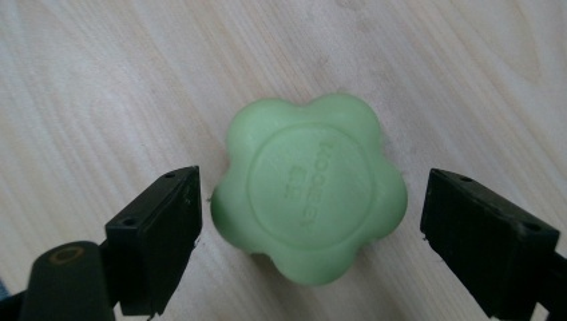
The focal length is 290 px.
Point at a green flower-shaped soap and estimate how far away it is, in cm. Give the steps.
Location: (309, 195)
Opposite edges: (212, 198), (402, 183)
Apparent span = sqrt((402 - 212)^2 + (198 - 183)^2) = 191 px
True span: about 6.2 cm
Distance = focal length * true span / apparent span = 290 * 6.2 / 191 = 9.4 cm
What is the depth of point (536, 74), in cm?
12.5
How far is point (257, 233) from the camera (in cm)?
8.9
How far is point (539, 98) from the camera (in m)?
0.126
